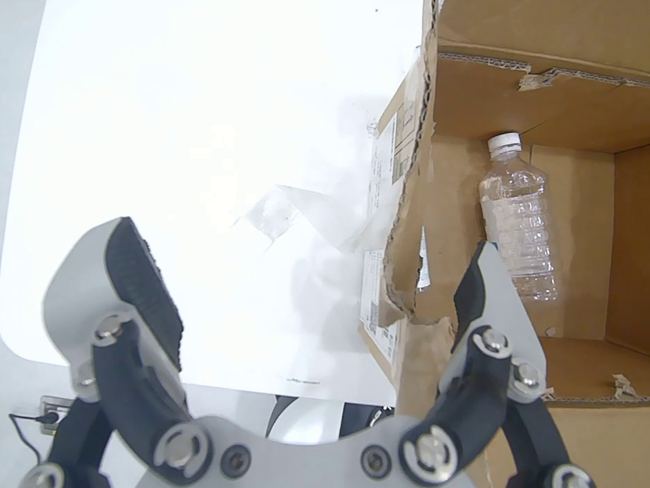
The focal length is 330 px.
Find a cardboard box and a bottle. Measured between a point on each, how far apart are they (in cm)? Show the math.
Cardboard box: pixel (599, 23), depth ≈ 18.1 cm
Bottle: pixel (513, 188), depth ≈ 33.2 cm
Difference in the image plane ≈ 8.8 cm
Depth difference = 33.2 − 18.1 = 15.1 cm
Straight-line distance = √(difference in the image plane² + depth difference²) = √(8.8² + 15.1²) = 17.5 cm
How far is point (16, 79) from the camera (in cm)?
93.7
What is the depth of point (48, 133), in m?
0.367
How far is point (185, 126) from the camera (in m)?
0.371
